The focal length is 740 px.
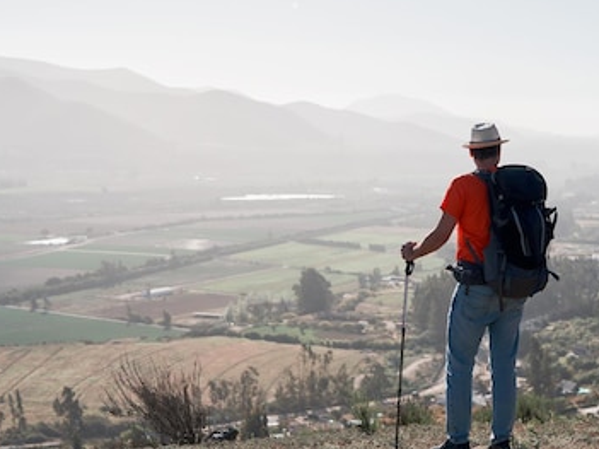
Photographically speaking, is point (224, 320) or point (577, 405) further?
point (224, 320)

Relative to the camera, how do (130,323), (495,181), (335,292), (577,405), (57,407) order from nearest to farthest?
1. (495,181)
2. (577,405)
3. (57,407)
4. (130,323)
5. (335,292)

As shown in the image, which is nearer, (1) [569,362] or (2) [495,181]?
(2) [495,181]

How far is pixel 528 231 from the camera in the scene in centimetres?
556

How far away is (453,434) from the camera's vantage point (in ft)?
20.3

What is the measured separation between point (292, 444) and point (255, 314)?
49897mm

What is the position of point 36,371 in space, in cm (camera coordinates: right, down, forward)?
(-1450, 810, 4246)

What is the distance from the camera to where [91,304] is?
6337cm

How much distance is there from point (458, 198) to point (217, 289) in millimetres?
64361

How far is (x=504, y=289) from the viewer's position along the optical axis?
221 inches

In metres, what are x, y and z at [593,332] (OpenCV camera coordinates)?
(19.62, 7.21, 48.54)

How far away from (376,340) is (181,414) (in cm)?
4100

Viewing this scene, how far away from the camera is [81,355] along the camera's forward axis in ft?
147

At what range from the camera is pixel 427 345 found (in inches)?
1984

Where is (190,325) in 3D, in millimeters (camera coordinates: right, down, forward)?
(-7885, 7313, 54869)

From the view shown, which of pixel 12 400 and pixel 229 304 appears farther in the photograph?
pixel 229 304

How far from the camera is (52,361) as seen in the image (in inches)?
1741

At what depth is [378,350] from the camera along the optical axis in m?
46.9

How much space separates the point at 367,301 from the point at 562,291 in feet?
54.4

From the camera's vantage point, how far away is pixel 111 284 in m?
73.3

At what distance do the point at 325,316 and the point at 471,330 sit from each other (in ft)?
171

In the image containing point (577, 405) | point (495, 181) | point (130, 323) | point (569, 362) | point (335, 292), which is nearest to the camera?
point (495, 181)

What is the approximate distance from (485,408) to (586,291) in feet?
187
